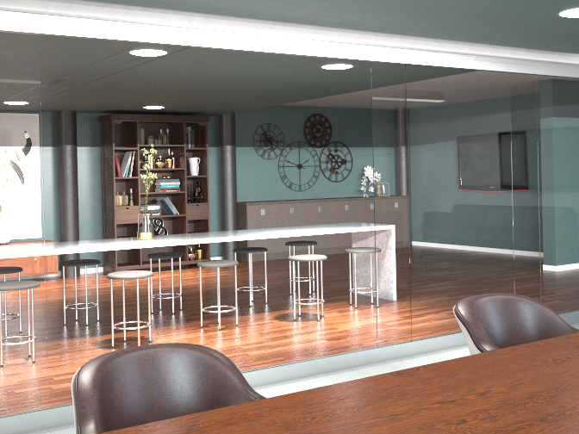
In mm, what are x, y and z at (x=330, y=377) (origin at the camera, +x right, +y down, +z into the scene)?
(238, 929, 4476)

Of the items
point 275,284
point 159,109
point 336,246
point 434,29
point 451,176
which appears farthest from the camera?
point 336,246

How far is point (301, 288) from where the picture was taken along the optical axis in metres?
8.03

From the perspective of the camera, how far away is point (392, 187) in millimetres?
4843

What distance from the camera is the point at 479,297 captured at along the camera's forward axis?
2.52m

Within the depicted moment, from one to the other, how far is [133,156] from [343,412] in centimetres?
841

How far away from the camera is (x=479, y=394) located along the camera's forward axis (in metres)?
1.61

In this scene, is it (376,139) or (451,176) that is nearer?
(376,139)

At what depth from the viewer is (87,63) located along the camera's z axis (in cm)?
557

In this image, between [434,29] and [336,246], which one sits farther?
[336,246]

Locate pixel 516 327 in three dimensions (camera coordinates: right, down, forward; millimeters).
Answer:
(753, 366, 2542)

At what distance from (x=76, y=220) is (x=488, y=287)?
226 inches

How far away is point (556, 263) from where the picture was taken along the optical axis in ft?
18.8

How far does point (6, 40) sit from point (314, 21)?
1616 millimetres

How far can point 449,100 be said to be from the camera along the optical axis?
5.08m

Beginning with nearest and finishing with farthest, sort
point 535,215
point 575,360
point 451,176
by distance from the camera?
point 575,360, point 451,176, point 535,215

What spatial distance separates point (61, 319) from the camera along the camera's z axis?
258 inches

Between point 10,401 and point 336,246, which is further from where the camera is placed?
point 336,246

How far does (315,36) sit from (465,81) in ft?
4.33

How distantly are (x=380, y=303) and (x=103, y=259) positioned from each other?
5771 mm

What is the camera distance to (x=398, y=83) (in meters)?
4.85

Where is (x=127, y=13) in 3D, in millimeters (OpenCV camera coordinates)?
(-801, -1011, 3758)

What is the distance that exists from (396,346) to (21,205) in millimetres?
2463
